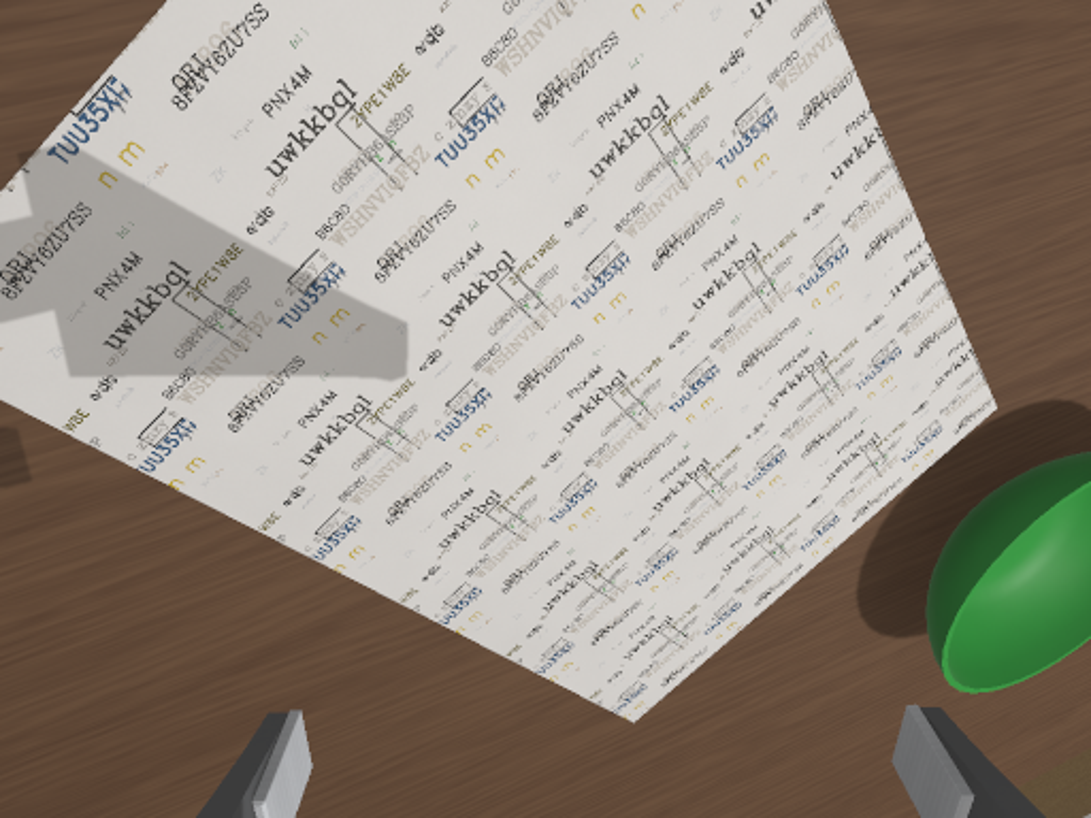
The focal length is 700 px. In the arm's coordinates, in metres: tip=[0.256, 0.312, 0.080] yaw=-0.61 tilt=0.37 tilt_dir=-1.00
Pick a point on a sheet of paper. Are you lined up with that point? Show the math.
Sheet of paper: at (497, 305)
Where the gripper would land: (464, 441)
Gap right in the image ~ 0.013 m
Gap up in the image ~ 0.043 m
Image right, in the arm's axes = (cos(yaw), sin(yaw)) = (cos(-0.61), sin(-0.61)) = (0.820, -0.573)
Image up, in the arm's axes = (-sin(yaw), cos(yaw)) = (0.573, 0.820)
Move = gap right * image right + gap up * image up = 0.013 * (0.820, -0.573) + 0.043 * (0.573, 0.820) = (0.035, 0.028) m
Goal = tip + move = (0.256, 0.312) + (0.035, 0.028) = (0.291, 0.340) m
Distance to move = sqrt(0.035**2 + 0.028**2) = 0.045 m
Lined up (within 0.02 m)? 0.045 >= 0.02, so no
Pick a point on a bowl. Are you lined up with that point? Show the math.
Bowl: at (1023, 589)
Where the gripper would land: (464, 441)
Gap right in the image ~ 0.289 m
Gap up in the image ~ -0.157 m
Image right, in the arm's axes = (cos(yaw), sin(yaw)) = (cos(-0.61), sin(-0.61)) = (0.820, -0.573)
Image up, in the arm's axes = (-sin(yaw), cos(yaw)) = (0.573, 0.820)
Move = gap right * image right + gap up * image up = 0.289 * (0.820, -0.573) + (-0.157) * (0.573, 0.820) = (0.147, -0.294) m
Goal = tip + move = (0.256, 0.312) + (0.147, -0.294) = (0.403, 0.018) m
Distance to move = sqrt(0.147**2 + (-0.294)**2) = 0.329 m
Lined up (within 0.02 m)? 0.329 >= 0.02, so no
